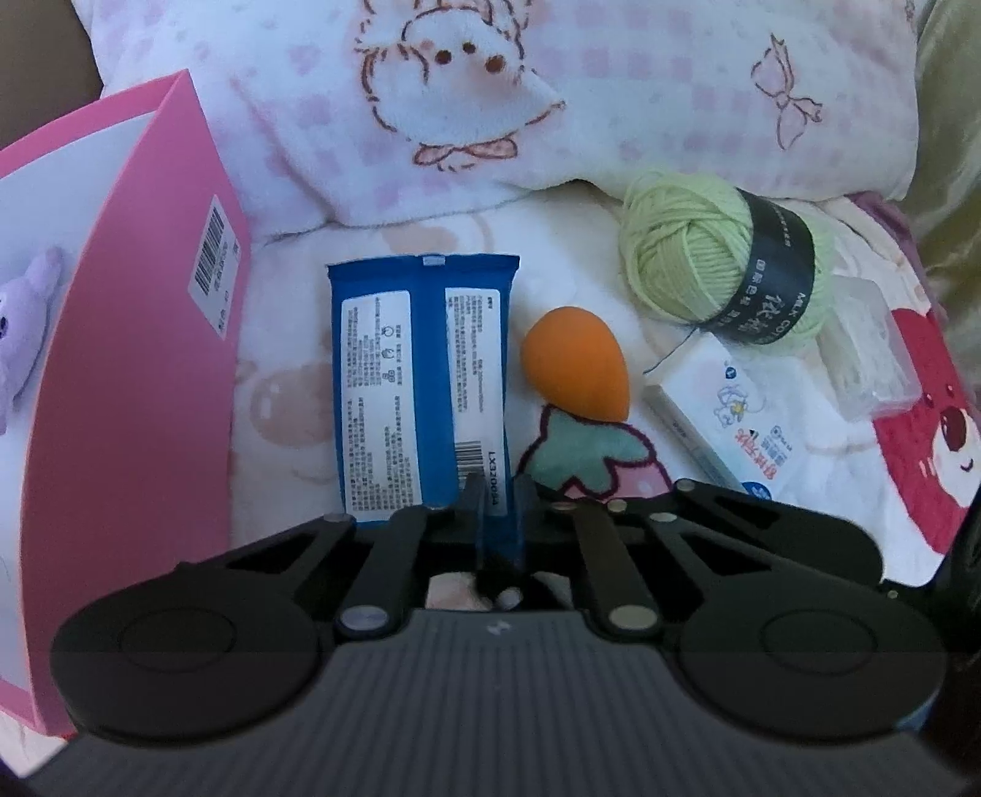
Tell me the distance between the camera and the upright pink cardboard box at (141, 368).
Answer:
104 mm.
Set the gripper width for the orange egg-shaped makeup sponge at (577, 362): how wide is it?
Answer:
44 mm.
Say the depth of the pink-checked fleece pillow at (491, 111).
Answer:
192 mm.
Tell me the distance between the camera and the cream printed bedspread at (289, 381).
Answer:
187 mm.
